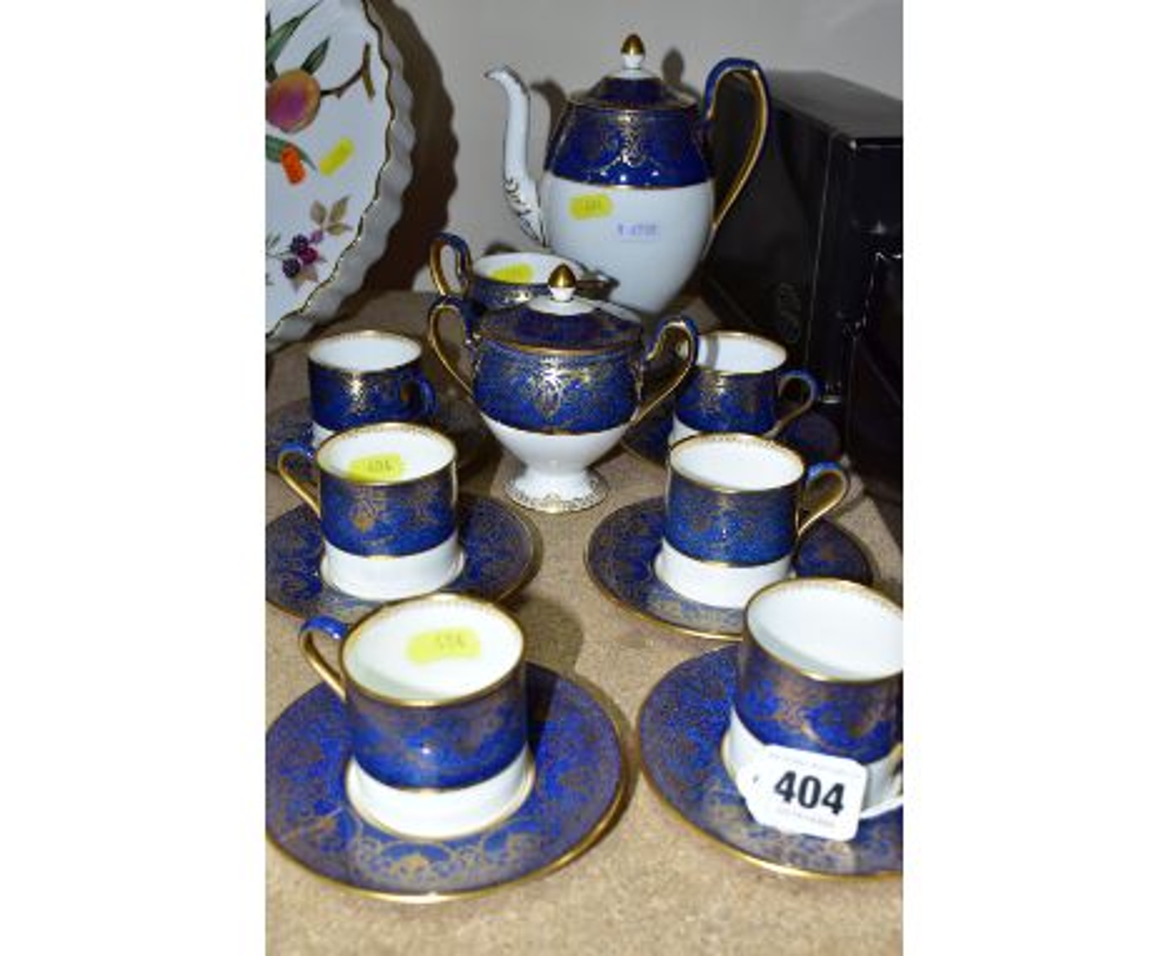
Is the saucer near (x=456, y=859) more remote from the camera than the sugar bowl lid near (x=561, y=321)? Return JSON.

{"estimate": false}

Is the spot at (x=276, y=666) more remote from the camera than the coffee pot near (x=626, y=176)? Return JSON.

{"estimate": false}

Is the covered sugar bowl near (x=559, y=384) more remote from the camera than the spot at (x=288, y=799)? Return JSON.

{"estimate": true}

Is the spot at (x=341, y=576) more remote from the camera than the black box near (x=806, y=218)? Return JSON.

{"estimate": false}

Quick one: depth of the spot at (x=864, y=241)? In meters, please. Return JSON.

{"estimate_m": 0.849}

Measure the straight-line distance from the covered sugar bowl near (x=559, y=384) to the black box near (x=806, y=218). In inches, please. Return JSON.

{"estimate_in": 6.9}

